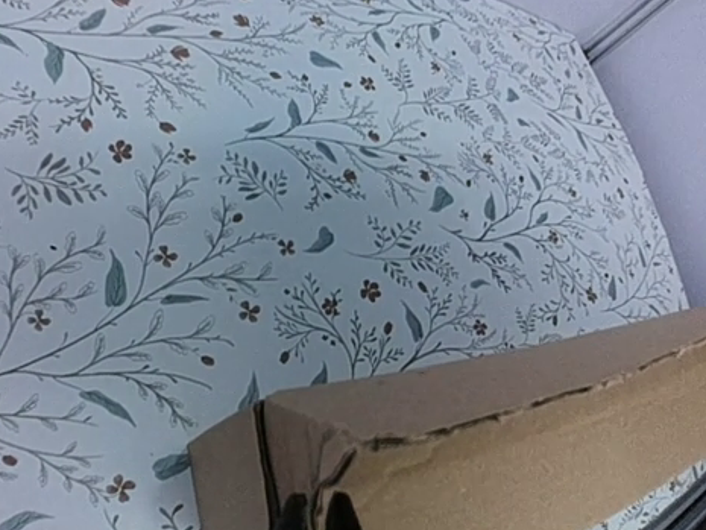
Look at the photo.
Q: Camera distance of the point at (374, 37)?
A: roughly 48.6 centimetres
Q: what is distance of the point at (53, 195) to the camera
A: roughly 27.8 centimetres
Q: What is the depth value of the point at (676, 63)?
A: roughly 68.3 centimetres
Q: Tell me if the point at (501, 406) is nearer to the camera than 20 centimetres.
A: yes
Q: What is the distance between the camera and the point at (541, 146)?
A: roughly 56.4 centimetres
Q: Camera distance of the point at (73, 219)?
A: roughly 28.1 centimetres
